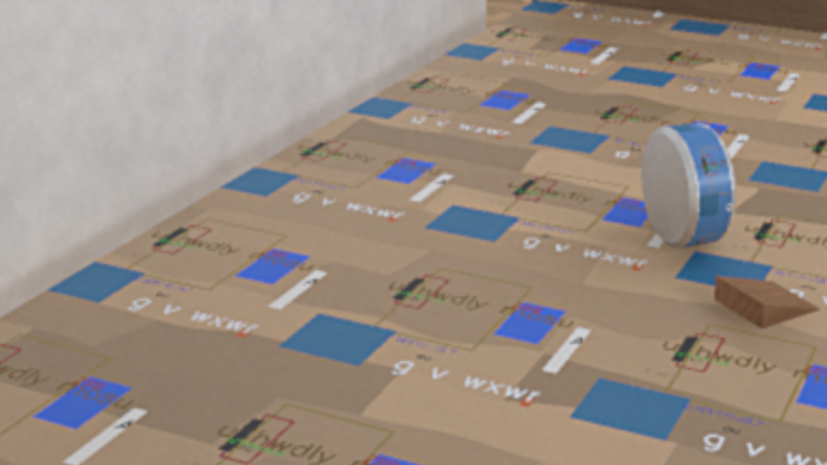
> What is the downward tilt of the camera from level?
~25°.
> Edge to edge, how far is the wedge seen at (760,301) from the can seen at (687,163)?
~4.6 centimetres.
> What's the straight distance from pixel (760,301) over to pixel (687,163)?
~11.5 centimetres.
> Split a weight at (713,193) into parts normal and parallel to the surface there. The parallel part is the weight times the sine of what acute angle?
~76°.
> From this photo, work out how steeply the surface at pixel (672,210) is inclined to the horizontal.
~90°.
